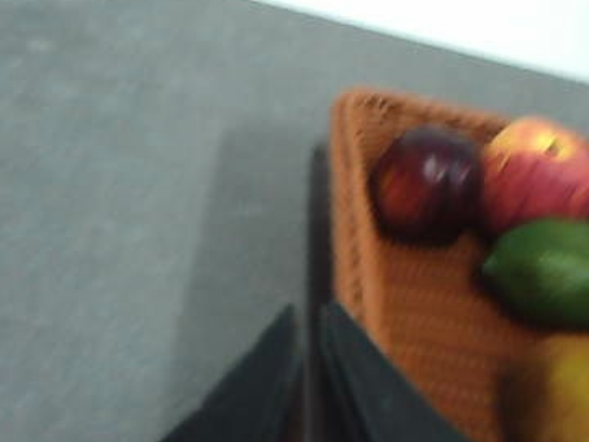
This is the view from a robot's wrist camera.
From the camera's view, a person staring at the dark purple fruit at column 427, row 184 hears 'look at the green fruit at column 563, row 272'. Which way do they turn, left or right?
right
Where would you grab the green fruit at column 563, row 272, its right or left side, to pull it out toward the nearest side edge of the image?
right
Suppose the dark purple fruit at column 427, row 184 stays put and the red apple gets nudged toward it. Seen from the camera, does the red apple slide left or right?
left
To tow the red apple further from the centre of the photo, which side of it should the rope be tied to, left or right?
right
